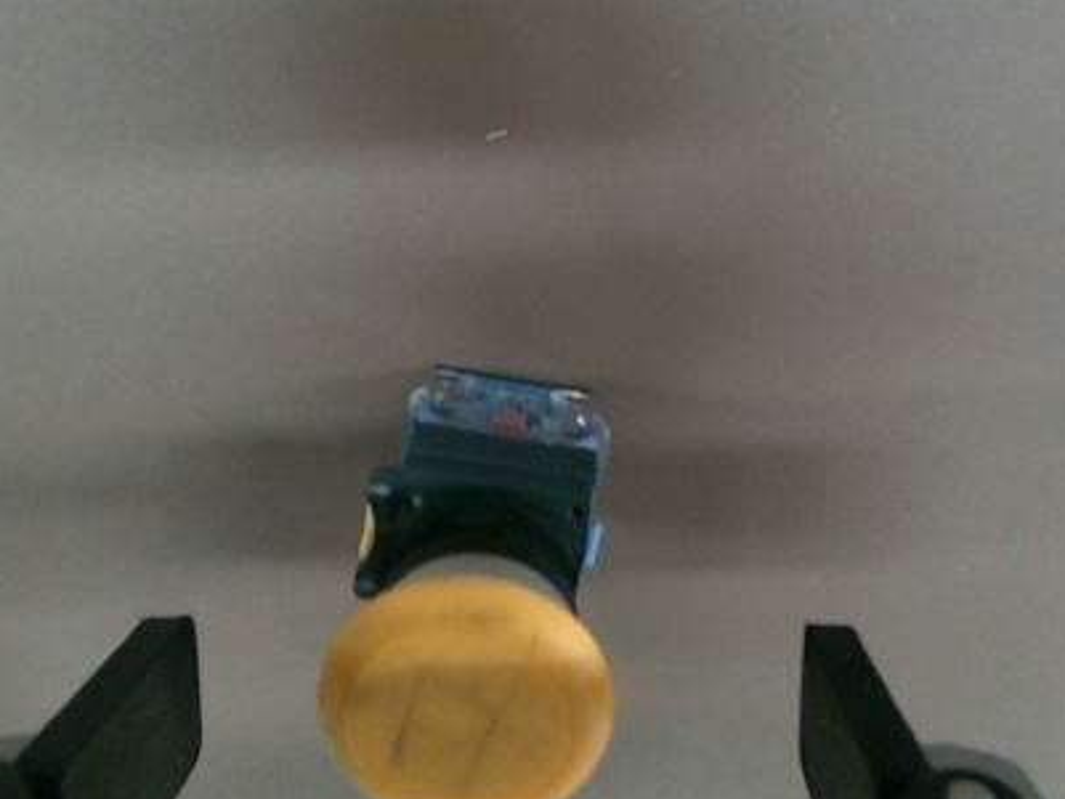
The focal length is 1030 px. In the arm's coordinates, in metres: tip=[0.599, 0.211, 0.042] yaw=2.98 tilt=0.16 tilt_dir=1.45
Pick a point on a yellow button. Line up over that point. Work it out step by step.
Yellow button: pixel (468, 686)
Spot straight below the gripper: (510, 651)
Offset right in the image ≈ -0.003 m
Offset up in the image ≈ 0.018 m (as if seen from straight overhead; perspective puts the point's pixel below the landing spot)
Image right, in the arm's axes = (cos(yaw), sin(yaw)) = (cos(2.98), sin(2.98)) = (-0.987, 0.161)
Image up, in the arm's axes = (-sin(yaw), cos(yaw)) = (-0.161, -0.987)
Move = offset right × image right + offset up × image up = -0.003 × (-0.987, 0.161) + 0.018 × (-0.161, -0.987) = (0.000, -0.018) m
Target = tip + move = (0.599, 0.211) + (0.000, -0.018) = (0.599, 0.193) m
Length of the move = √(0.000² + (-0.018)²) = 0.018 m
Lined up to begin with (within 0.02 m)? 0.018 < 0.02, so yes
